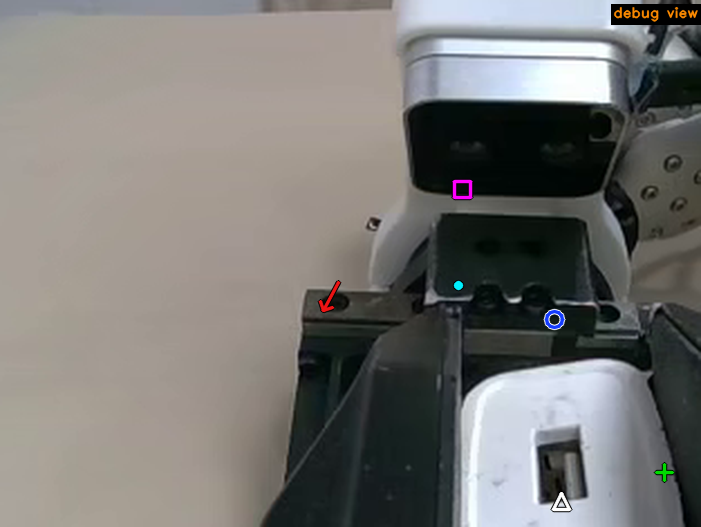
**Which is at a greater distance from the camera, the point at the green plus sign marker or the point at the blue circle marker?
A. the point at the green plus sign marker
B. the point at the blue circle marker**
B

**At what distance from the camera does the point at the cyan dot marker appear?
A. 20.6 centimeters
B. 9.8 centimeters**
A

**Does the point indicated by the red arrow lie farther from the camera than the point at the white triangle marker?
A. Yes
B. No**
A

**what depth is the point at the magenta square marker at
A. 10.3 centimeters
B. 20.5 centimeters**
B

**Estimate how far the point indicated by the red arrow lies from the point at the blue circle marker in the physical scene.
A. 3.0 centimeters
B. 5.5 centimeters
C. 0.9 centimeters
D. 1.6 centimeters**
B

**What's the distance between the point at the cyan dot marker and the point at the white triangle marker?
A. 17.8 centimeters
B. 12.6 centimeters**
B

